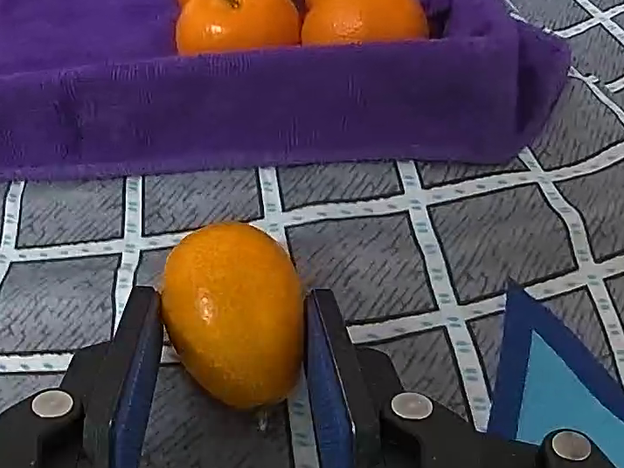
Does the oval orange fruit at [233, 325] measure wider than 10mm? yes
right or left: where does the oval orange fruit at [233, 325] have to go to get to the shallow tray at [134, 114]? left
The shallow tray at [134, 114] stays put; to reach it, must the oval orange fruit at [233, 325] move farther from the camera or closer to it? farther
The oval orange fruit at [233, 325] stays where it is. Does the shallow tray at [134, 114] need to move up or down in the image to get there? down
